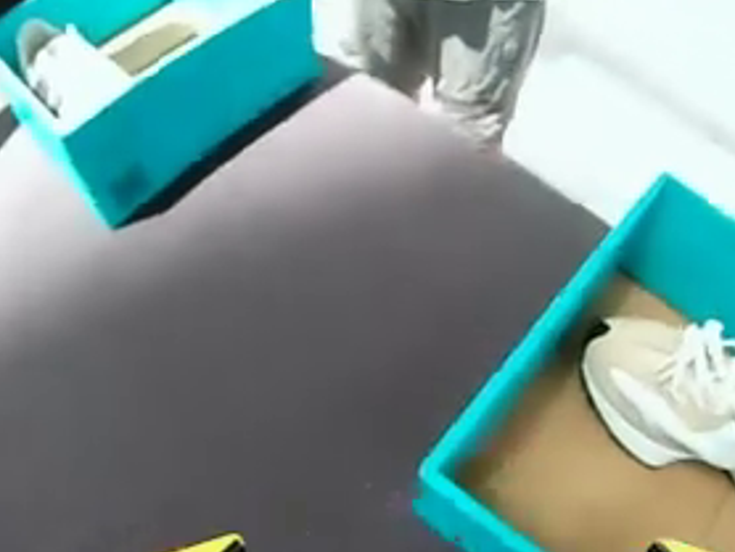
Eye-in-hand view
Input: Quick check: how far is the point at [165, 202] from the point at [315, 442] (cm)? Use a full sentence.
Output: A straight line from the point at [165, 202] to the point at [315, 442] would be 30.6 cm long.
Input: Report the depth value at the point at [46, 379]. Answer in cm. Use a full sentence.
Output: The point at [46, 379] lies at roughly 46.3 cm from the camera.
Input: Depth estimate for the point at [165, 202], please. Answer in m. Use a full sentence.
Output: Measured from the camera, the point at [165, 202] is 0.563 m away.
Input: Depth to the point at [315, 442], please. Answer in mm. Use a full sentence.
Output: The distance between the lens and the point at [315, 442] is 425 mm.
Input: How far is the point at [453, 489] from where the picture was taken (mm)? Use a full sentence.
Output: Looking through the camera, the point at [453, 489] is about 269 mm away.
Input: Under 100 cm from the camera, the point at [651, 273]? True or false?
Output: true
